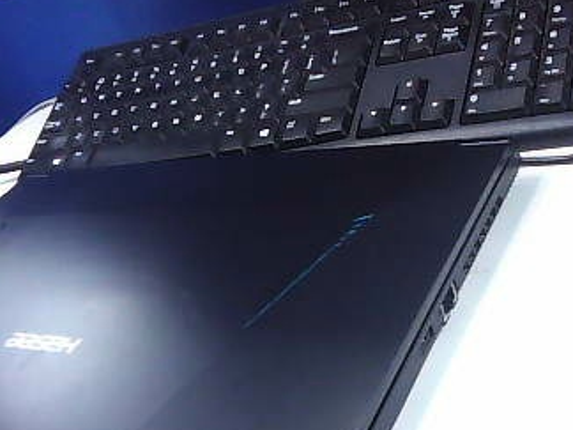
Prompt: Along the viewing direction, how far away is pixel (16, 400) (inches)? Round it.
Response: about 14 in

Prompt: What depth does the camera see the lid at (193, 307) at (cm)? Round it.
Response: about 36 cm

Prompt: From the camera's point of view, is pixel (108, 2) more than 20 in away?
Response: yep

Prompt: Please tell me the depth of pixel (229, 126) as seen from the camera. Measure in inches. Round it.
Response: about 21 in

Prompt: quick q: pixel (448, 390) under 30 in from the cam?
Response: yep

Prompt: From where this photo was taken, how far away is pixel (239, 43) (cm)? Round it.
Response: about 59 cm

